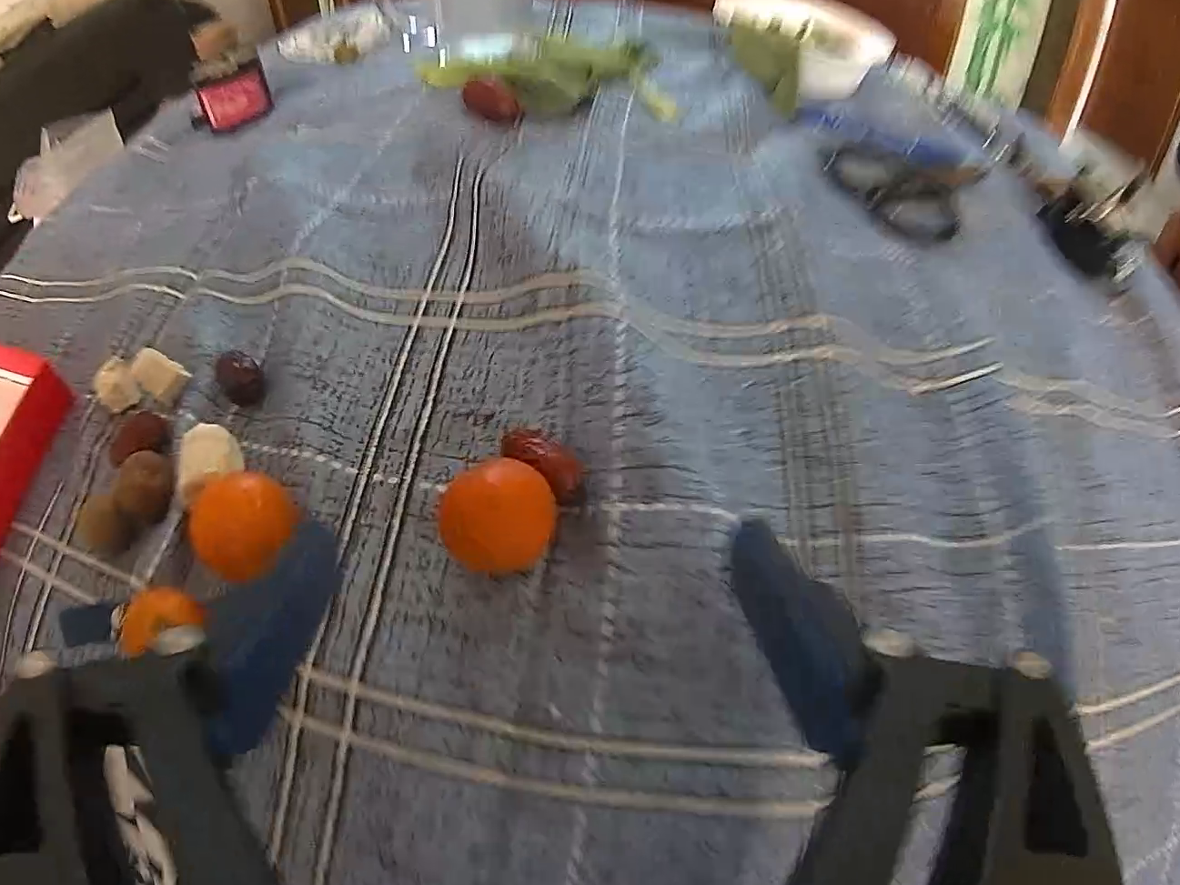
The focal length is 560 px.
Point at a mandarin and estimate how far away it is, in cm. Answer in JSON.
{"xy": [499, 511], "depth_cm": 14.2}
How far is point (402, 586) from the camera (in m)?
0.154
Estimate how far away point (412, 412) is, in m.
0.194
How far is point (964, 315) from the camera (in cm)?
21.1
